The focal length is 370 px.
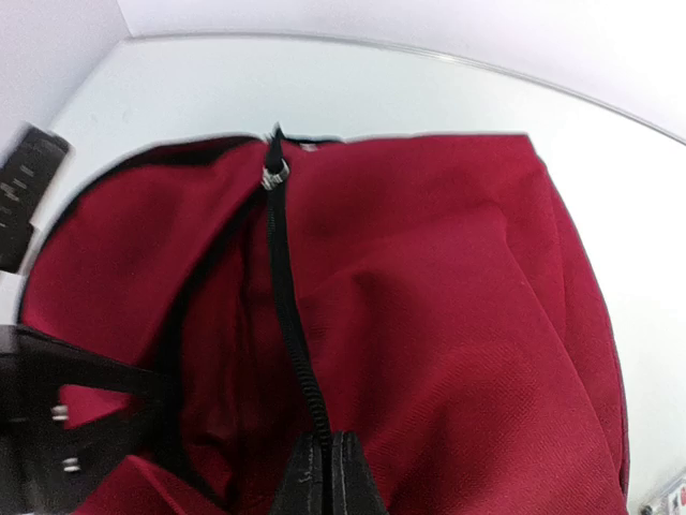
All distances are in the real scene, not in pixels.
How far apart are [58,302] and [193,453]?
12.9cm

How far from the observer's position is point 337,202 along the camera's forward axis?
0.618 feet

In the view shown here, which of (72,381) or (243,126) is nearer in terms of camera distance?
(72,381)

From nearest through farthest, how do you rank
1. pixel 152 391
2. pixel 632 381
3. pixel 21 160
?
pixel 21 160, pixel 152 391, pixel 632 381

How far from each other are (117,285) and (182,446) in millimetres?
108

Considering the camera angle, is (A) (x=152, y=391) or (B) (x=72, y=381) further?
(A) (x=152, y=391)

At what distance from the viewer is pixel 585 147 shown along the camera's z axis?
0.395 metres

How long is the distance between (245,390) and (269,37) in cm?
52.3

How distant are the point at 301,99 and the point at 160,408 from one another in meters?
0.385

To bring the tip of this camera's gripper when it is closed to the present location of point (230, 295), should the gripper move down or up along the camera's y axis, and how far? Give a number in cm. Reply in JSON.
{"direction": "up", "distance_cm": 3.2}

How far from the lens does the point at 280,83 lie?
0.438 meters

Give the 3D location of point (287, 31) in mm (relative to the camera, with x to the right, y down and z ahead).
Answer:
(-77, -366, 518)

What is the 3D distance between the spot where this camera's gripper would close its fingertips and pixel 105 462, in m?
0.096

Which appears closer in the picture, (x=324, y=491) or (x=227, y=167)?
(x=324, y=491)

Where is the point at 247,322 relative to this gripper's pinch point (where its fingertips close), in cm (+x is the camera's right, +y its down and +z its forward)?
(-4.7, -1.9, 8.7)

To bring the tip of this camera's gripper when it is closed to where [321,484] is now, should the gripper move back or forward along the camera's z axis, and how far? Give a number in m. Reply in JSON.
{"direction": "back", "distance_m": 0.027}

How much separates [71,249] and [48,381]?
0.446 feet

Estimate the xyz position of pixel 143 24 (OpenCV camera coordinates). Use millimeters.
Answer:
(-362, -440, 534)

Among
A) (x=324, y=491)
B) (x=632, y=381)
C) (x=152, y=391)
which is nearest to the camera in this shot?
(x=324, y=491)

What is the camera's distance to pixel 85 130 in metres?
0.422

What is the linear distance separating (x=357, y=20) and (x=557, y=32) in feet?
0.996

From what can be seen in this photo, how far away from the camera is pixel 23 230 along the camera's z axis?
0.317 ft

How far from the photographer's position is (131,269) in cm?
20.3

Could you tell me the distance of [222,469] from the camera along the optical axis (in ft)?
0.467

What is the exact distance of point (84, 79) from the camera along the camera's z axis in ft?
1.601

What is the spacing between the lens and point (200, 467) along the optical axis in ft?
0.464

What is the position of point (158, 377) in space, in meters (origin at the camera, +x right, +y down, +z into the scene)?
(-0.078, 0.052, 0.145)
